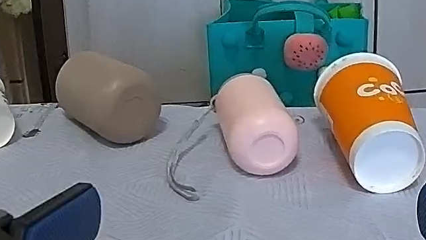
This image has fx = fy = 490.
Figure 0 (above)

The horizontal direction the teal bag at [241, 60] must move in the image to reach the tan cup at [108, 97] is left.
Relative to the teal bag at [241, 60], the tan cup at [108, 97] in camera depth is closer.
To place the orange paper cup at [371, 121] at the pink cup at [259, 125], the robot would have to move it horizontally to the left in the image.
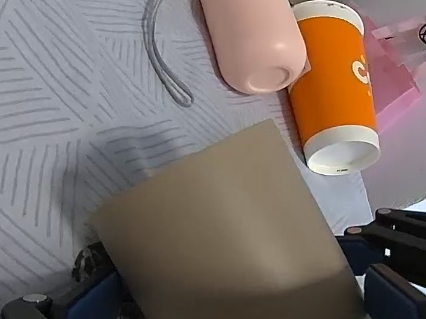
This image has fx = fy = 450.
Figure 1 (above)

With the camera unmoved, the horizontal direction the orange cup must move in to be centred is left.
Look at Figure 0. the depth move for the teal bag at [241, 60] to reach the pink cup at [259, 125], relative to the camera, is closer
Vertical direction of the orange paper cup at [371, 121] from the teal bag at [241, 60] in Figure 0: down
